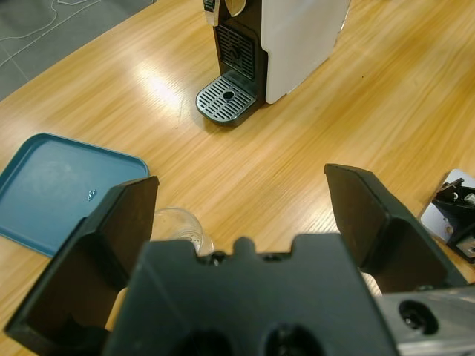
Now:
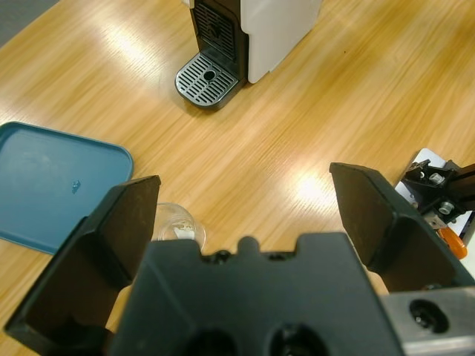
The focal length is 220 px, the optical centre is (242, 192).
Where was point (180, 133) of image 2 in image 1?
[197, 149]
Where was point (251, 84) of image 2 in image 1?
[268, 104]
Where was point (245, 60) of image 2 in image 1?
[263, 80]
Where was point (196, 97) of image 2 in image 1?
[214, 114]
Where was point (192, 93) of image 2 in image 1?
[211, 110]
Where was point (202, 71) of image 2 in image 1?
[222, 91]
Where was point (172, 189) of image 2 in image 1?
[184, 201]
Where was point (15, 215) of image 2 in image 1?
[30, 219]
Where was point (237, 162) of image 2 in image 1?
[252, 177]
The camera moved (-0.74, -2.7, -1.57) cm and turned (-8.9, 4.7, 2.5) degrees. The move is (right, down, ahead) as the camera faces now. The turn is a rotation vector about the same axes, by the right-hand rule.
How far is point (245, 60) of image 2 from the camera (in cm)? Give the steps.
In image 1: (263, 80)
Lens distortion: small
Corrected for the turn = (263, 80) rotated by (8.9, -4.7, -2.5) degrees = (240, 33)
Shift in y = 33 - 60 = -27 px
Pixels from centre = 33 - 192 = -159 px
Depth = (focal length * move down - pixels from centre * move ahead) / shift = (220 * (-2.7) - (-159) * (-1.57)) / (-27) = (-594 - 249.63) / (-27) = -843.63 / (-27) = 31.2 cm
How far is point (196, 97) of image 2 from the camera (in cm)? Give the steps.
In image 1: (214, 114)
Lens distortion: small
Corrected for the turn = (214, 114) rotated by (8.9, -4.7, -2.5) degrees = (188, 73)
Shift in y = 73 - 97 = -24 px
Pixels from centre = 73 - 192 = -119 px
Depth = (focal length * move down - pixels from centre * move ahead) / shift = (220 * (-2.7) - (-119) * (-1.57)) / (-24) = (-594 - 186.83) / (-24) = -780.83 / (-24) = 32.5 cm
